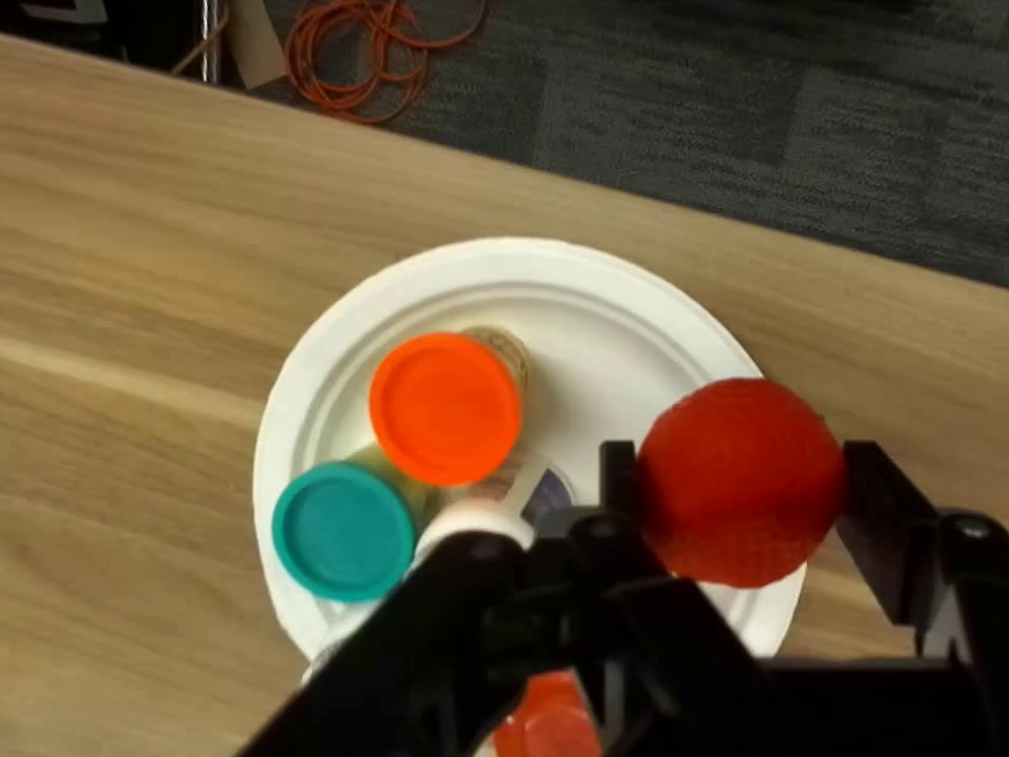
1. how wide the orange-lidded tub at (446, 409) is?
Around 51 millimeters, I'd say.
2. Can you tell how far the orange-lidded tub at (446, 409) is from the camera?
The orange-lidded tub at (446, 409) sits about 252 millimeters away.
